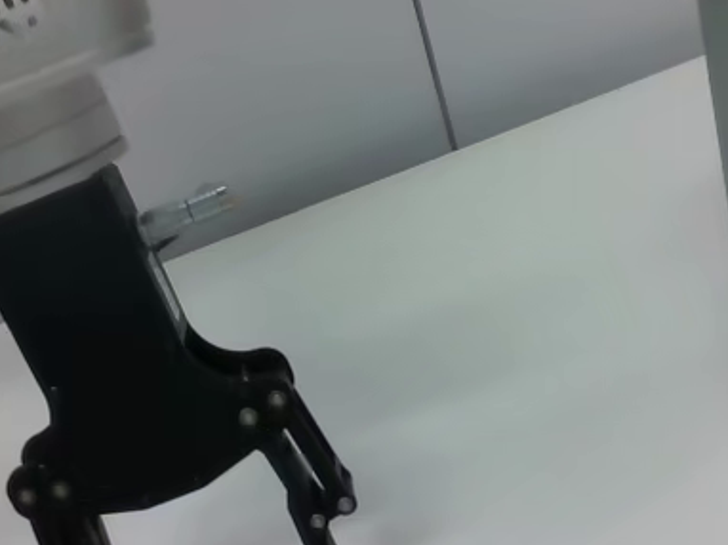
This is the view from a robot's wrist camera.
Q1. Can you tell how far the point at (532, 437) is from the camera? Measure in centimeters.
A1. ~46 cm

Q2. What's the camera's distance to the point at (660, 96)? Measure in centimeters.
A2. ~66 cm

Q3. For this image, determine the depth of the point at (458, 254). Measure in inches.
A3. ~23 in

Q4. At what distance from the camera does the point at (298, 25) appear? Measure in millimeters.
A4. ~645 mm

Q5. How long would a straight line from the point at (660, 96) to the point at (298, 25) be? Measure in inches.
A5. ~8 in

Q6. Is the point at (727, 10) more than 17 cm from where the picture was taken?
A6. Yes

